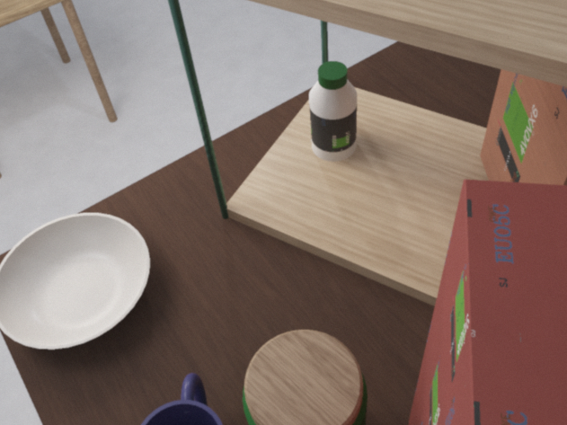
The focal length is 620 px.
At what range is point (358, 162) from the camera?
0.69 metres

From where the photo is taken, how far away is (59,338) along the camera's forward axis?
23.20 inches

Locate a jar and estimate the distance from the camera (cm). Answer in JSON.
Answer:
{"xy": [306, 407], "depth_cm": 40.1}

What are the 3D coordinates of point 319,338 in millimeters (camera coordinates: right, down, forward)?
(25, 87, 431)

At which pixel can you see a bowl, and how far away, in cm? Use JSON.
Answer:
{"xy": [69, 280], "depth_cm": 64.0}

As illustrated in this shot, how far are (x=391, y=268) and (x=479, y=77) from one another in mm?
325

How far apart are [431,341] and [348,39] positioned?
184.1cm

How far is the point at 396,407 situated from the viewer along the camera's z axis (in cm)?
53.7

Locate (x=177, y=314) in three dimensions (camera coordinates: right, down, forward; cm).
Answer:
(-10.4, 10.1, 61.0)

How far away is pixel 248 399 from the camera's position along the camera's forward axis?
1.338 ft

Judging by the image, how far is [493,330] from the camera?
23.6cm

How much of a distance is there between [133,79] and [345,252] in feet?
5.28

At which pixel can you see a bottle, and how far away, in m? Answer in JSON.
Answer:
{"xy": [333, 113], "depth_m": 0.642}

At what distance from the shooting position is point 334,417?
396 mm

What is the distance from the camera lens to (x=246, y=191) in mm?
681

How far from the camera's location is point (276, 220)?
0.65 m

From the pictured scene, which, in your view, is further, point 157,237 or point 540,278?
point 157,237

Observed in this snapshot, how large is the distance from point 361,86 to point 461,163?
184 millimetres
